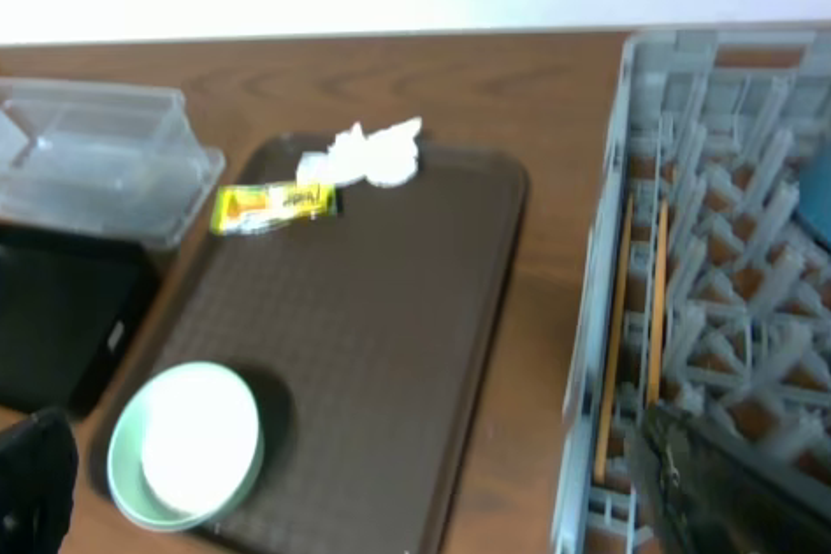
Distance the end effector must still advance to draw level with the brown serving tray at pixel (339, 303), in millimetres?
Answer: About 372 mm
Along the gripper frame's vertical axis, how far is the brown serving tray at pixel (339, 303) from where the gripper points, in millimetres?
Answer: Down: 188 mm
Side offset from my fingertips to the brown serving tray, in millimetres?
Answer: Left: 7 mm
